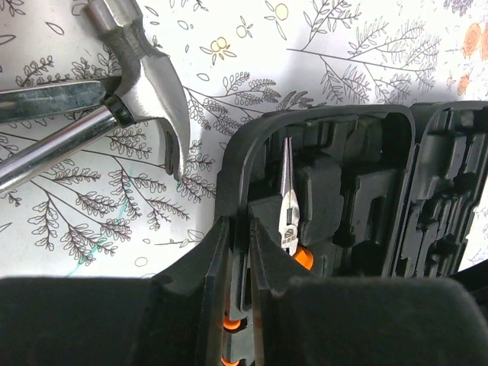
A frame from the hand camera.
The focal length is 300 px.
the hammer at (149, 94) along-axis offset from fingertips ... 19 mm
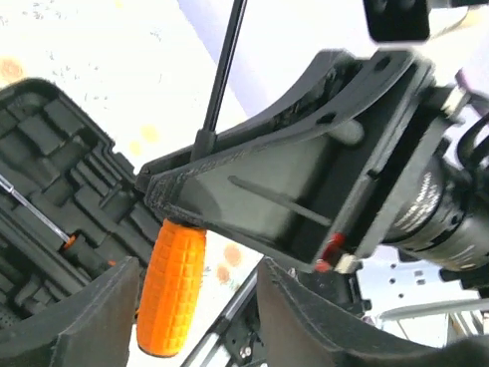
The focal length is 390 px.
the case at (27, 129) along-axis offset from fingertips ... 220 mm
